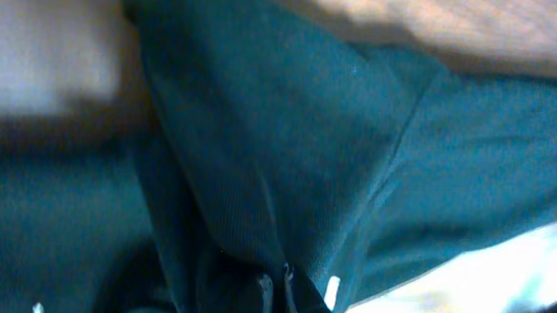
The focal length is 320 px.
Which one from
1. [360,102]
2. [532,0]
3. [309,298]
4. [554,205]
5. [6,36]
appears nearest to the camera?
[309,298]

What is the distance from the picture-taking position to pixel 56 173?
14.7 cm

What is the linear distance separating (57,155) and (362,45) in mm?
178

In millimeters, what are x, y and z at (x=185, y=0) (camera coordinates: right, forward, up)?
(-42, 149, 72)

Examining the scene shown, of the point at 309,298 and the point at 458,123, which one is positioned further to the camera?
the point at 458,123

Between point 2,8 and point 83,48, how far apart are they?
0.094ft

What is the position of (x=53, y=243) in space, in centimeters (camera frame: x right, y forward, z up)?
(-11.0, 15.5, -4.2)

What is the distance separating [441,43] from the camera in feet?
0.761

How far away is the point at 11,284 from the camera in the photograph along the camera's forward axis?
0.152 m

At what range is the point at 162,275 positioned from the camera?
7.11 inches

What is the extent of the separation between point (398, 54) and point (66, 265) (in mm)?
230

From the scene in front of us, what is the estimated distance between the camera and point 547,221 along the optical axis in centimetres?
37.4

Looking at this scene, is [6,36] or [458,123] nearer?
[6,36]

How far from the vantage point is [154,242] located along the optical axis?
0.582ft

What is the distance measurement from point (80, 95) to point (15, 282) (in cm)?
9.7

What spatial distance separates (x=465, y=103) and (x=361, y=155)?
0.103 meters

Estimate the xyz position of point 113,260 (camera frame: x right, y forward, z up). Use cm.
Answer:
(-8.9, 17.2, -5.7)

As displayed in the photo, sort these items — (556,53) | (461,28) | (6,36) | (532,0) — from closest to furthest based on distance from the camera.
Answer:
(6,36) < (461,28) < (532,0) < (556,53)

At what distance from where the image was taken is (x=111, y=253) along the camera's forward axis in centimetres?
17.0

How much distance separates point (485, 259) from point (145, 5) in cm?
40.7

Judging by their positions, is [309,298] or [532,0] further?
[532,0]

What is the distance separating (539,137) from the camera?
0.311m

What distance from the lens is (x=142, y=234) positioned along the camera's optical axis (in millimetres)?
174
